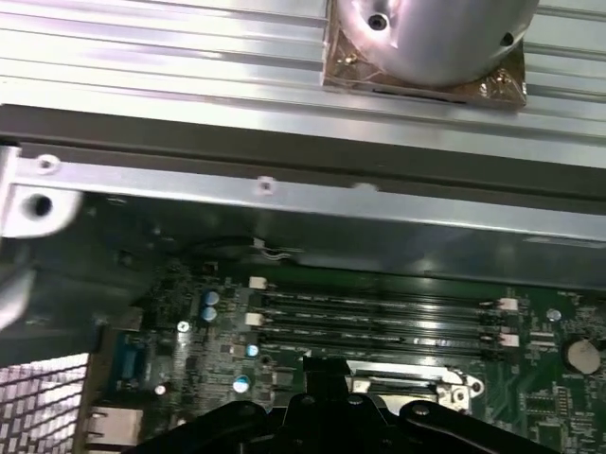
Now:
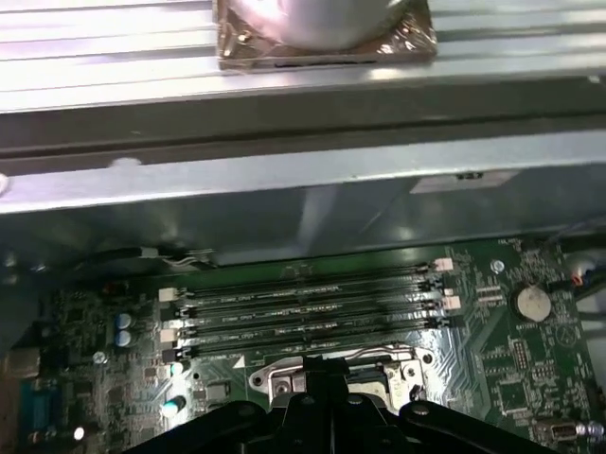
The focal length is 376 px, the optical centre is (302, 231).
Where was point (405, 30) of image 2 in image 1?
[499, 79]
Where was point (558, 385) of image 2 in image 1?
[594, 437]
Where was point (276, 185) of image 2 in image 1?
[475, 226]
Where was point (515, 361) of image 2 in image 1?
[557, 407]
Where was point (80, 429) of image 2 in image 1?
[162, 387]
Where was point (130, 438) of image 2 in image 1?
[198, 403]
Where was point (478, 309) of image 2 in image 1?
[529, 351]
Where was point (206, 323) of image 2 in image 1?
[283, 314]
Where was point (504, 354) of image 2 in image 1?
[547, 397]
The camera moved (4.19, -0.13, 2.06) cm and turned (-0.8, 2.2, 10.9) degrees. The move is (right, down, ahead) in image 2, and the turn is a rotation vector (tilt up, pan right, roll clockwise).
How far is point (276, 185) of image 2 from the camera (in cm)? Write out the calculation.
Same point in image 1: (475, 226)
Lens distortion: small
Corrected for the turn = (475, 226) rotated by (0.8, -2.2, -10.9) degrees = (454, 190)
Parallax in x = 454 - 276 = 178 px
Pixels from centre = 454 - 302 = 152 px
Depth = (focal length * move right - pixels from centre * move ahead) / parallax = (376 * 4.19 - 152 * 2.06) / 178 = (1575.44 - 313.12) / 178 = 1262.32 / 178 = 7.1 cm
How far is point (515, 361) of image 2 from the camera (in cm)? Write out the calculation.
Same point in image 1: (557, 407)
Lens distortion: small
Corrected for the turn = (557, 407) rotated by (0.8, -2.2, -10.9) degrees = (562, 348)
Parallax in x = 562 - 515 = 47 px
Pixels from centre = 562 - 302 = 260 px
Depth = (focal length * move right - pixels from centre * move ahead) / parallax = (376 * 4.19 - 260 * 2.06) / 47 = (1575.44 - 535.6) / 47 = 1039.84 / 47 = 22.1 cm
